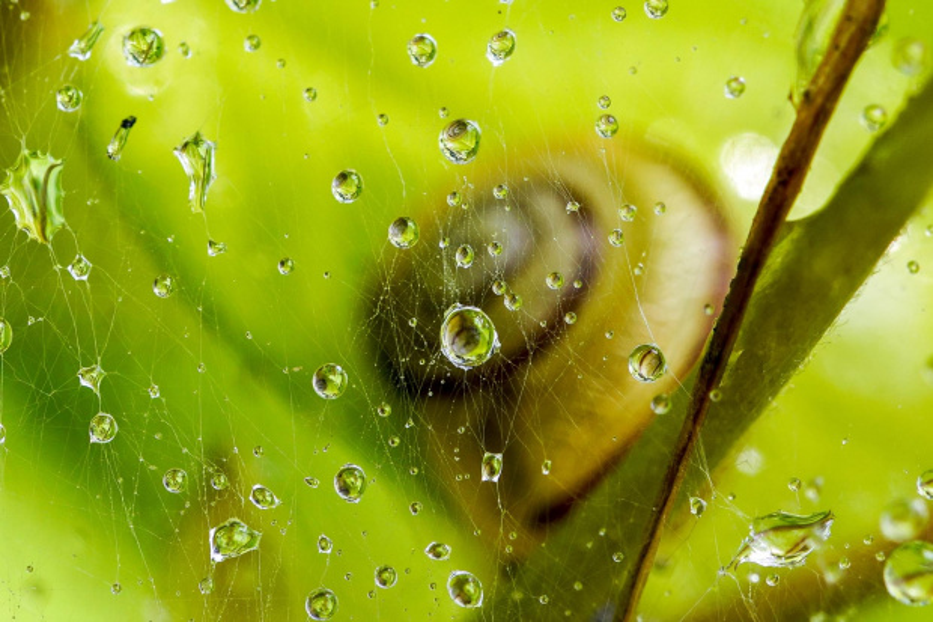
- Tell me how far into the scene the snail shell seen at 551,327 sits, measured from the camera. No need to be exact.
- About 5 cm.
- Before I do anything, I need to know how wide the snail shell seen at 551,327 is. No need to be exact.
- About 2 cm.
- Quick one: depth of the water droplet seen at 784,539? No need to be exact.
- About 5 cm.
